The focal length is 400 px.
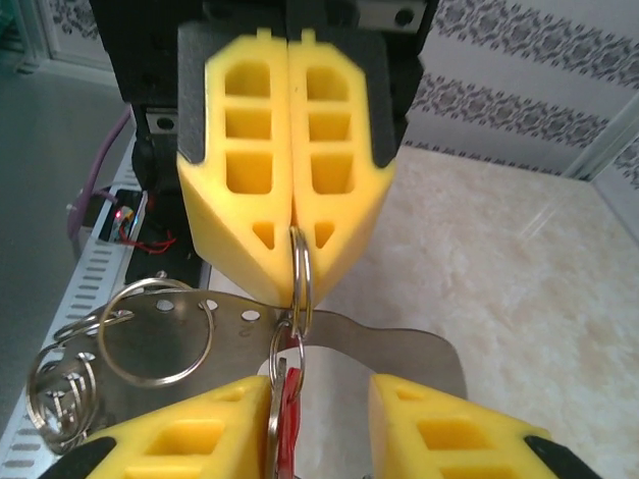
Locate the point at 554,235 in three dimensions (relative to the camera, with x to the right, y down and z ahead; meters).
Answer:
(0.381, -0.006, 0.645)

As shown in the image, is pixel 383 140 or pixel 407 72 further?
pixel 407 72

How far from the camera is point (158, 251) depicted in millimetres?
424

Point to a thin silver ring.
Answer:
[301,271]

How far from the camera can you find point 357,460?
1.131 feet

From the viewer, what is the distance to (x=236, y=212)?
0.086m

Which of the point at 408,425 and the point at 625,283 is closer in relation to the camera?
the point at 408,425

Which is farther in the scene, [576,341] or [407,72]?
[576,341]

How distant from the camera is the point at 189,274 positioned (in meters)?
0.419

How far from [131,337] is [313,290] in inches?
2.76

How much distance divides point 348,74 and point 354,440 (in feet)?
1.108

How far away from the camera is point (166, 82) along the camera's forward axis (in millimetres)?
127

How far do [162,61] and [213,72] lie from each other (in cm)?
3.9

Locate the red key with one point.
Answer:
[288,408]

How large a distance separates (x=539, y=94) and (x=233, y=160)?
2.634 ft

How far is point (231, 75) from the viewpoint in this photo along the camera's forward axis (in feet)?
0.314

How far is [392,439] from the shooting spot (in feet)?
0.217

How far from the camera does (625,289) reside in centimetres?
60.1

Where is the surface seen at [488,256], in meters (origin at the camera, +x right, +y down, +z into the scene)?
(0.241, 0.024, 0.569)
